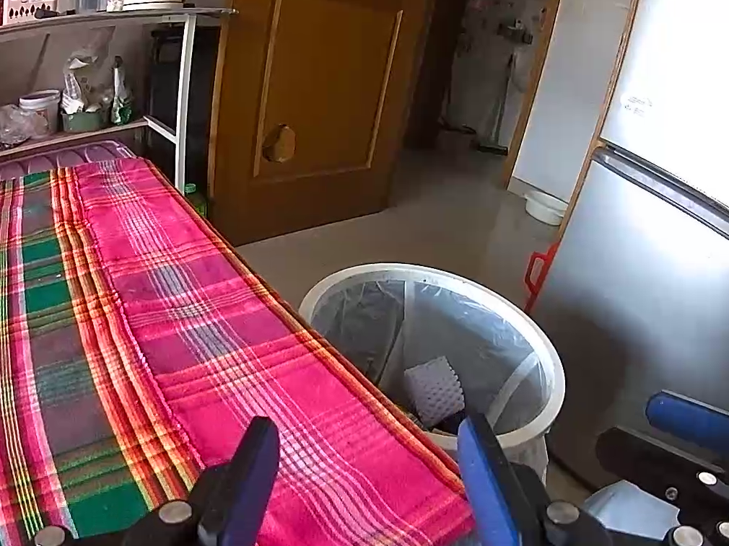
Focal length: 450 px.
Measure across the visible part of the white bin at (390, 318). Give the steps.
Actual size ≈ 23.8 cm
Edge pixels: (320, 282), (561, 406)
Apparent size = √((561 - 320)² + (406 - 282)²) = 271 px
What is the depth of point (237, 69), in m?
1.009
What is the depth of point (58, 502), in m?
0.149
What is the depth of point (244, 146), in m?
1.167
